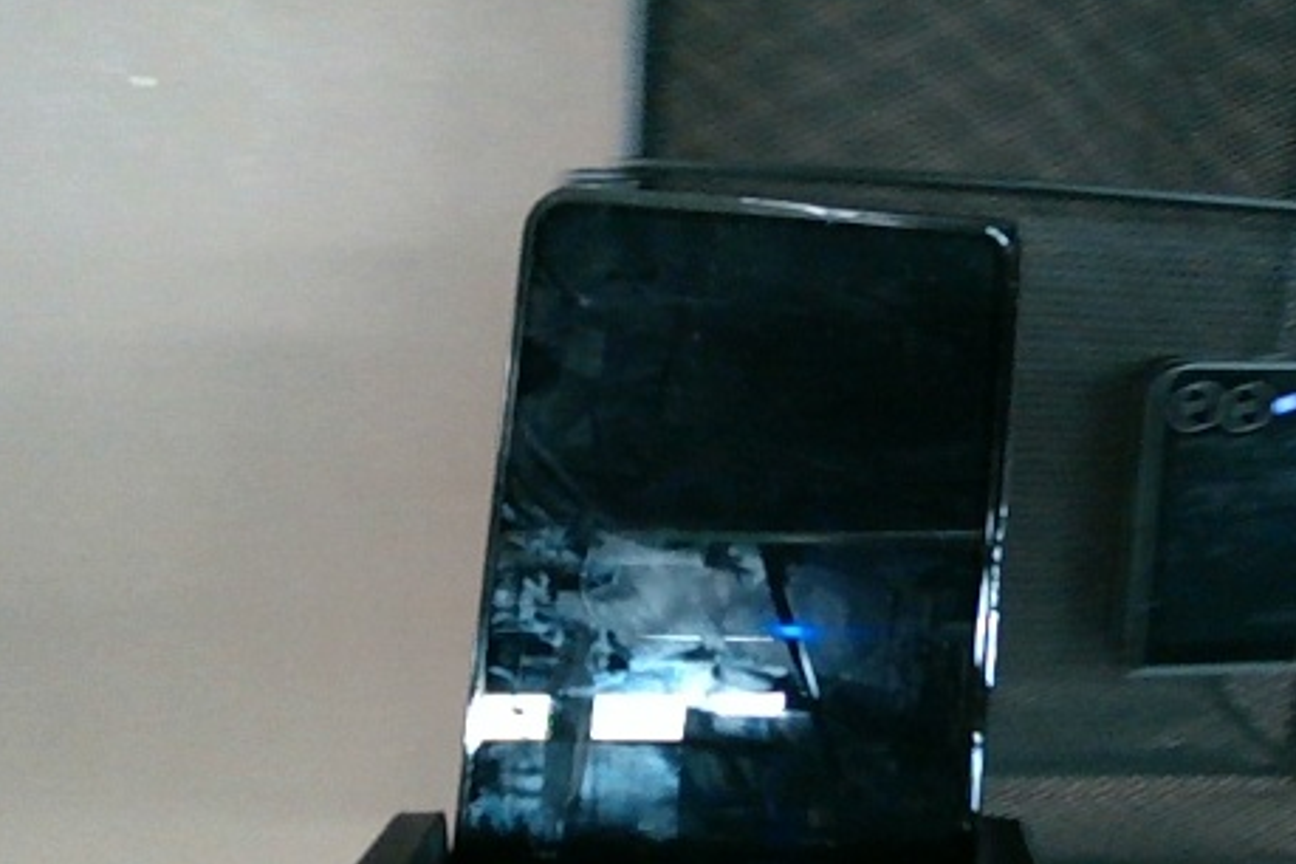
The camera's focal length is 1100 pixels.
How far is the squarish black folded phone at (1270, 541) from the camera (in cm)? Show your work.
True size ≈ 7.8 cm
Endpoints: (1263, 660), (1281, 362)
Apparent size = √((1281 − 1263)² + (660 − 362)²) = 299 px
Depth = focal length × true size / apparent size = 1100 × 7.8 / 299 = 28.7 cm
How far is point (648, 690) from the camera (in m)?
0.16
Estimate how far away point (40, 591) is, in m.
0.39
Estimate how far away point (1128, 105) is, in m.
0.39
